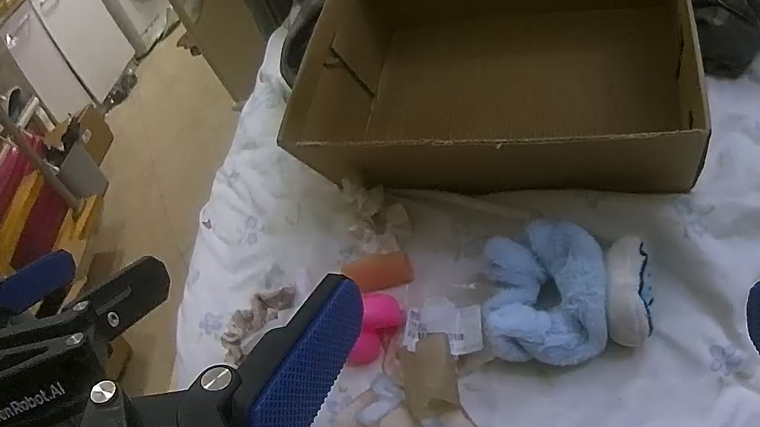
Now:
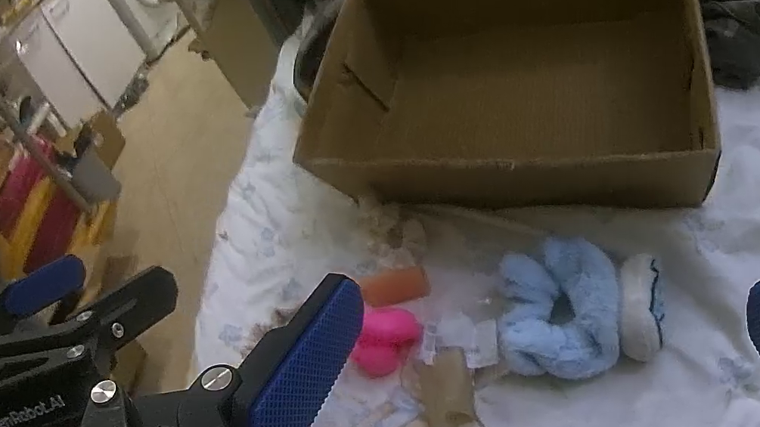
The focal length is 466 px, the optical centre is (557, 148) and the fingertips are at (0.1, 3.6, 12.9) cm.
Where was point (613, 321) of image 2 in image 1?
[601, 305]
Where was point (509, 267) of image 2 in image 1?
[494, 251]
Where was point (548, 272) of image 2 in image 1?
[534, 255]
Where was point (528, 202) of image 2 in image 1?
[516, 186]
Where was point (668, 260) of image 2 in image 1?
[657, 244]
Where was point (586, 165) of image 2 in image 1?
[573, 144]
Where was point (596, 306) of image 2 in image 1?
[583, 290]
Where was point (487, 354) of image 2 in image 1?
[471, 341]
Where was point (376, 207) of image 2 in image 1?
[360, 191]
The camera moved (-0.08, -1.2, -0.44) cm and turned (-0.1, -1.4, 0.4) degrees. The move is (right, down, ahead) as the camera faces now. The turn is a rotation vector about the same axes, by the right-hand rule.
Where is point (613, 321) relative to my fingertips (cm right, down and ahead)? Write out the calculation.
In image 1: (601, 305)
Lens distortion: too large to triangulate
Estimated depth ≈ 24.5 cm
Right of the camera ≈ 3.1 cm
Down from the camera ≈ 9.6 cm
From the fingertips = (right, down, depth) − fingertips = (3.1, 9.6, 24.5) − (0.1, 3.6, 12.9) = (3.0, 6.0, 11.6) cm
Between the fingers? no
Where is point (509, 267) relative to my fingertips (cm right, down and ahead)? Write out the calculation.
In image 1: (494, 251)
Lens distortion: too large to triangulate
Estimated depth ≈ 27.8 cm
Right of the camera ≈ -2.9 cm
Down from the camera ≈ 7.3 cm
From the fingertips = (right, down, depth) − fingertips = (-2.9, 7.3, 27.8) − (0.1, 3.6, 12.9) = (-3.0, 3.7, 14.9) cm
Between the fingers? no
